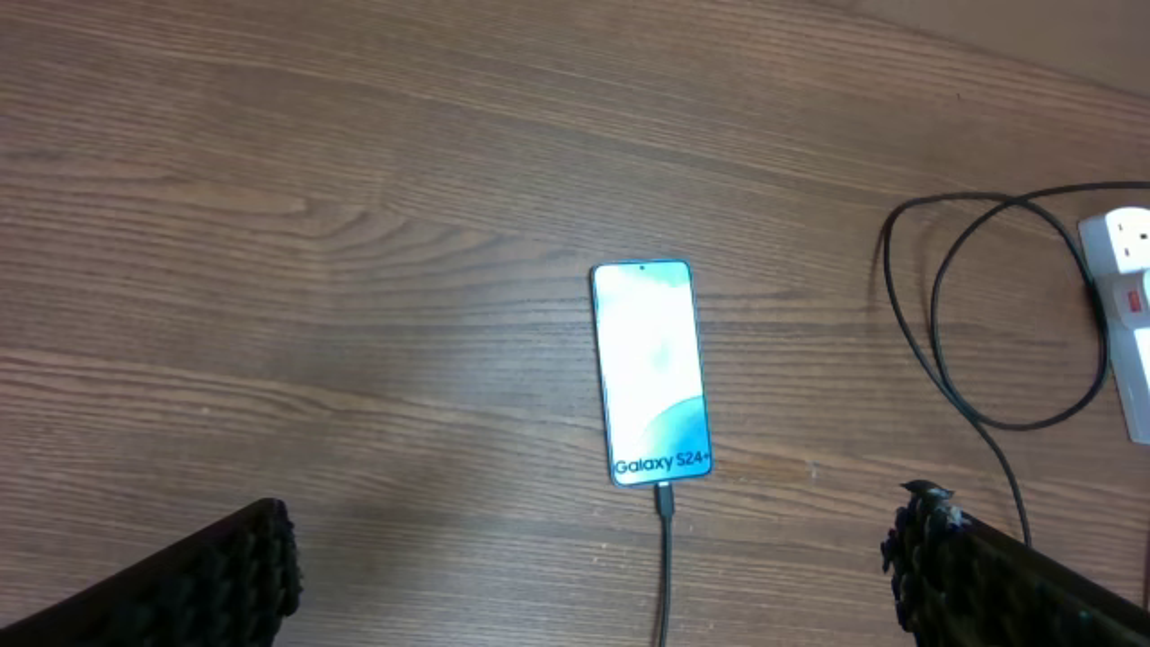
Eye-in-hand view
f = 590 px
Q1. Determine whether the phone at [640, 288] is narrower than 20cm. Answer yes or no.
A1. yes

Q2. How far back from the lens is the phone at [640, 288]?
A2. 0.421m

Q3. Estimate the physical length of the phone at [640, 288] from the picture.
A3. 0.157m

